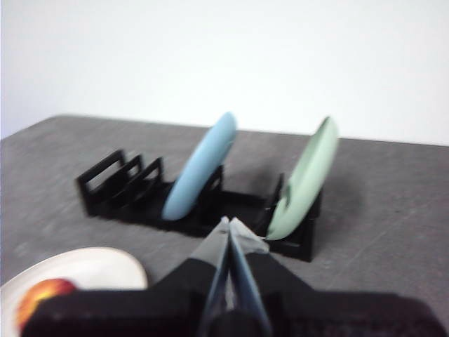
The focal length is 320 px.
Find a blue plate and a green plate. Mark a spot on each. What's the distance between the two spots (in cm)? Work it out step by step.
Blue plate: at (204, 165), depth ≈ 41.9 cm
Green plate: at (305, 179), depth ≈ 38.2 cm
Offset across the image ≈ 12.6 cm
Depth offset = 41.9 - 38.2 = 3.7 cm
Total distance = sqrt(offset across the image^2 + depth offset^2) = sqrt(12.6^2 + 3.7^2) = 13.1 cm
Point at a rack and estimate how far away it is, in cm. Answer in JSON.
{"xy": [127, 185], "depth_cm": 51.7}
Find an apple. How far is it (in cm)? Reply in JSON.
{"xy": [42, 291], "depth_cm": 35.1}
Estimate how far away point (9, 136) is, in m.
0.914
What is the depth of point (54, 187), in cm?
66.7
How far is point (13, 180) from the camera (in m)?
0.696
